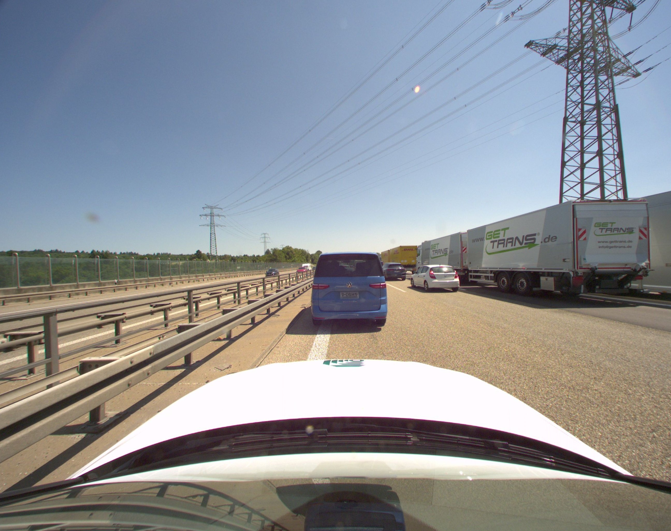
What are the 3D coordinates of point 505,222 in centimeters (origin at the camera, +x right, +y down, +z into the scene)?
(815, -204, 1236)

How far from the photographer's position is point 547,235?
9784mm

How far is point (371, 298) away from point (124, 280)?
32.3 m

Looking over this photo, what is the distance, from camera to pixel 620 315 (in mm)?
6913

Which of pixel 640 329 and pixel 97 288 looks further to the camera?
pixel 97 288

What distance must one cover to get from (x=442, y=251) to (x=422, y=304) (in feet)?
39.9

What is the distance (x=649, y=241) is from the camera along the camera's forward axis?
339 inches

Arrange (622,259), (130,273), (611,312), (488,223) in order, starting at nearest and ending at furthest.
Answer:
(611,312) → (622,259) → (488,223) → (130,273)

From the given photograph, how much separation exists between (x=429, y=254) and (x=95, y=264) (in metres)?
32.1

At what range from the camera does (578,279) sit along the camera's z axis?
29.0ft

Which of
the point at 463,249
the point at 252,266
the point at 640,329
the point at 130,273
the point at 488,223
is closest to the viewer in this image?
the point at 640,329

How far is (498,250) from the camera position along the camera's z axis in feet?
42.4

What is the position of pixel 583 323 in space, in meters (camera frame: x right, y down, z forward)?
(6.00, 1.44, 6.19)

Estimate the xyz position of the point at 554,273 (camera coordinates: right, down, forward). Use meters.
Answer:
(8.87, 0.38, 10.38)

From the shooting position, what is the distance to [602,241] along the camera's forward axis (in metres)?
8.71

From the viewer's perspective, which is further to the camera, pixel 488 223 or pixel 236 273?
pixel 236 273

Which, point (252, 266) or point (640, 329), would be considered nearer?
point (640, 329)

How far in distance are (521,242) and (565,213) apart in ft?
8.19

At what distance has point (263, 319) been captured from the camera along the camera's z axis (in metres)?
6.65

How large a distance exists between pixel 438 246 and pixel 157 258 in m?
33.9

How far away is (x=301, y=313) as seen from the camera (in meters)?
7.87

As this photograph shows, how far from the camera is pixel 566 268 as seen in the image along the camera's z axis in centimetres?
905

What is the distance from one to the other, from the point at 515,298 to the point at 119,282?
34.6m
